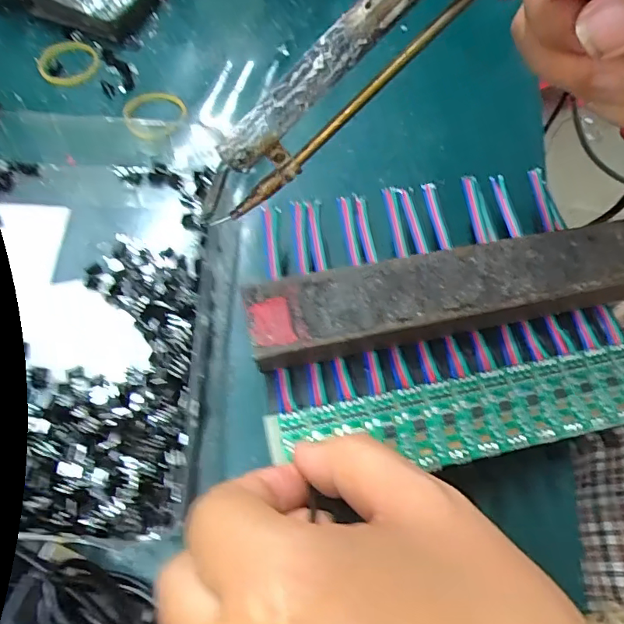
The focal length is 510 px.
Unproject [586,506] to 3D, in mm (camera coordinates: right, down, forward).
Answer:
(141, 100, 264)

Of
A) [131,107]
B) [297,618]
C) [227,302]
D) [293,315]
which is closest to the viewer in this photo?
[297,618]

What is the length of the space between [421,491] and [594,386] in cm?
11.4

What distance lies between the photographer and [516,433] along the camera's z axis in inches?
7.85

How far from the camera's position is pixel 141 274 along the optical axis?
23.6 cm

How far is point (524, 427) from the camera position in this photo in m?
0.20

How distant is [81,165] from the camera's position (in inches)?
10.40

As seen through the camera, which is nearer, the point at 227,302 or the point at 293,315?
the point at 293,315

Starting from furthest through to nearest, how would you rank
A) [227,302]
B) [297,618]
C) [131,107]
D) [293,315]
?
[131,107] > [227,302] > [293,315] > [297,618]

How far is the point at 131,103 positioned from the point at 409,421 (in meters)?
0.23

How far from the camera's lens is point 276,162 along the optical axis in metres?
0.18

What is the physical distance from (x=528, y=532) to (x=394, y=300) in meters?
0.10

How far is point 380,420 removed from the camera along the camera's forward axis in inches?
7.89

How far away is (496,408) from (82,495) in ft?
0.53

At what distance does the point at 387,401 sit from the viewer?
20.5cm

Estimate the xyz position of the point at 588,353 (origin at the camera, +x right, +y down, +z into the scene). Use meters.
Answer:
(0.118, 0.018, 0.219)

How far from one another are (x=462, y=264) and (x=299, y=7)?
0.741 feet

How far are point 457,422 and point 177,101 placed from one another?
229 mm

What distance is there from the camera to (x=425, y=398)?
20.6 centimetres

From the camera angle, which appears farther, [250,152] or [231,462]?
[231,462]

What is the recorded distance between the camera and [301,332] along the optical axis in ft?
0.64

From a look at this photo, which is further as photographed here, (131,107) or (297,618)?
(131,107)

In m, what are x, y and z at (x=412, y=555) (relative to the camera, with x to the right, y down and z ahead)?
(0.023, 0.055, 0.116)
